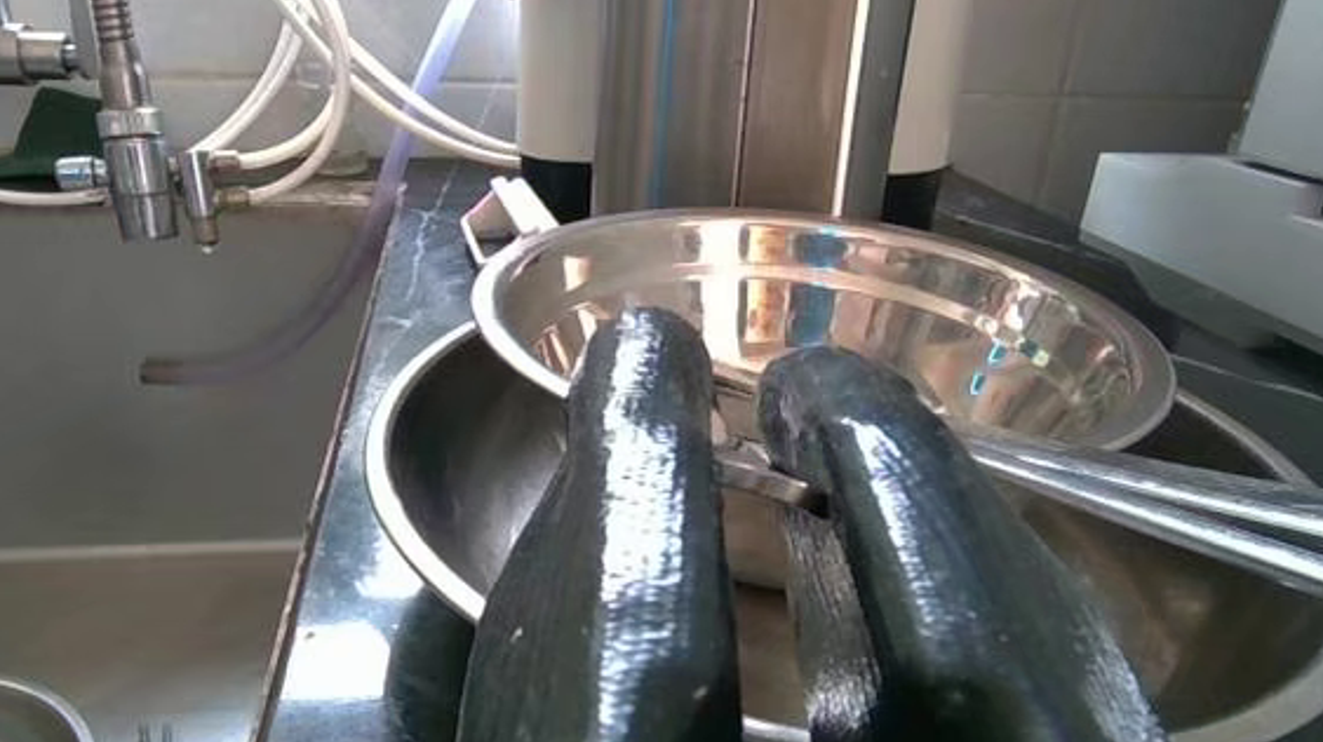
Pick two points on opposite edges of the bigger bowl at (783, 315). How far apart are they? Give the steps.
Actual size ≈ 14.4 cm
Opposite edges: (476, 286), (1164, 351)
Size in pixels = √((1164 − 476)² + (351 − 286)²) = 691 px
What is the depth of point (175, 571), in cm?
54.1
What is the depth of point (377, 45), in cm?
50.1
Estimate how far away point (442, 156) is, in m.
0.499
